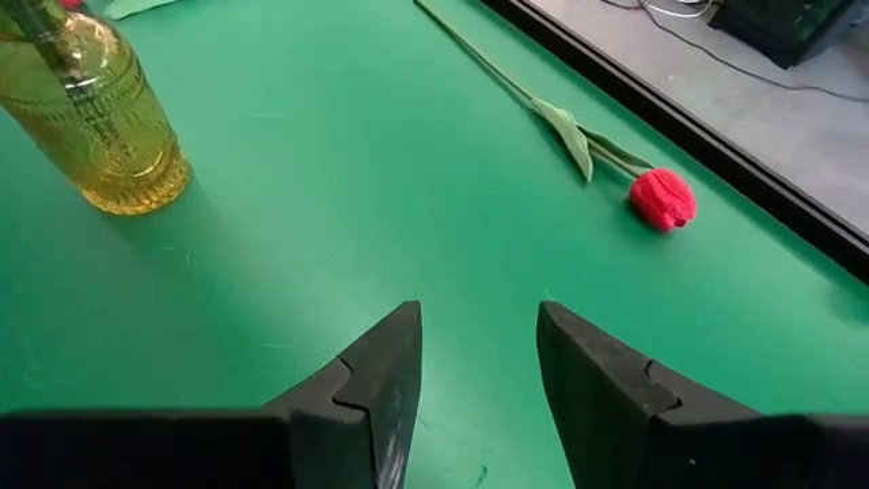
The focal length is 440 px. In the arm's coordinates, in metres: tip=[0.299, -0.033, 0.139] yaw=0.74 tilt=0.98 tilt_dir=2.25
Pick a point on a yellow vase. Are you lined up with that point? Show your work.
Yellow vase: at (102, 116)
Where the gripper would land, going straight down: (434, 444)
Error right in the image ~ -0.179 m
Error up in the image ~ 0.133 m
Image right, in the arm's axes = (cos(yaw), sin(yaw)) = (cos(0.74), sin(0.74)) = (0.738, 0.674)
Image up, in the arm's axes = (-sin(yaw), cos(yaw)) = (-0.674, 0.738)
Move = error right * image right + error up * image up = -0.179 * (0.738, 0.674) + 0.133 * (-0.674, 0.738) = (-0.222, -0.022) m
Target = tip + move = (0.299, -0.033) + (-0.222, -0.022) = (0.077, -0.055) m
Distance to move = sqrt((-0.222)**2 + (-0.022)**2) = 0.223 m
Lined up (within 0.02 m)? 0.223 >= 0.02, so no
